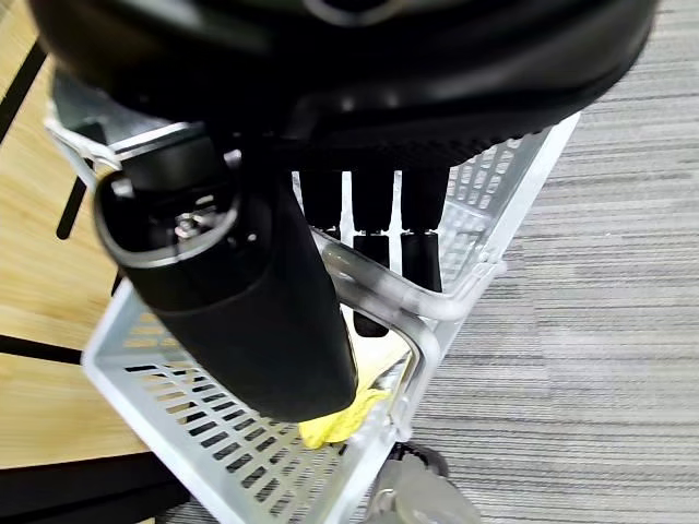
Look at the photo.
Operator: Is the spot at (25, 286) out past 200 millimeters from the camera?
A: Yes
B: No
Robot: A
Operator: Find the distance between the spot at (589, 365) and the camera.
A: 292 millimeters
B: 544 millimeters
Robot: B
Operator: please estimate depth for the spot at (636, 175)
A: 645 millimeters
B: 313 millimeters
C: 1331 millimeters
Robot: A
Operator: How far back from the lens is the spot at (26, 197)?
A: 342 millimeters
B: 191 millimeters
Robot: A
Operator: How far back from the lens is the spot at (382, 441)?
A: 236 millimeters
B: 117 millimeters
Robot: A
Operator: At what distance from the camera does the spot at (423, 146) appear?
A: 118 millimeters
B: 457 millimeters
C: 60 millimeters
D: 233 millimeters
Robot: C
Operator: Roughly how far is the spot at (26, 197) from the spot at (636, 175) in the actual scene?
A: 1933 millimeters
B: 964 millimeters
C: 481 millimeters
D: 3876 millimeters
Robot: B
